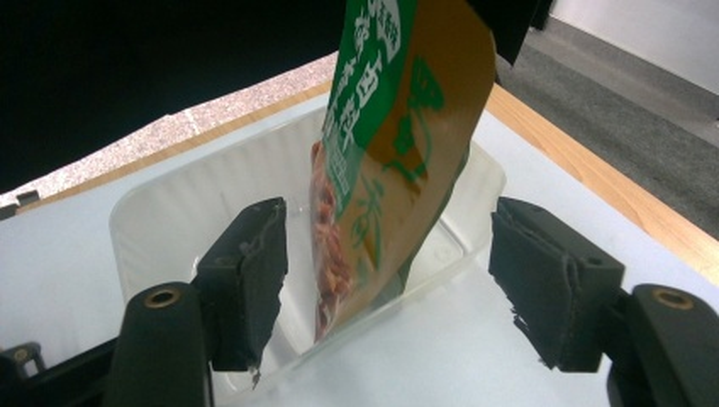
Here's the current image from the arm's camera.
Question: what depth is the point at [299, 70] at
(in cm)
Answer: 154.4 centimetres

Question: am i right that the point at [87, 131] is further from camera than the point at [409, 68]
Write 1 for yes and 0 for no.
Answer: 1

Question: I'm checking: the point at [26, 129] further than 200 centimetres from the camera? Write 1 for yes and 0 for no.
Answer: 0

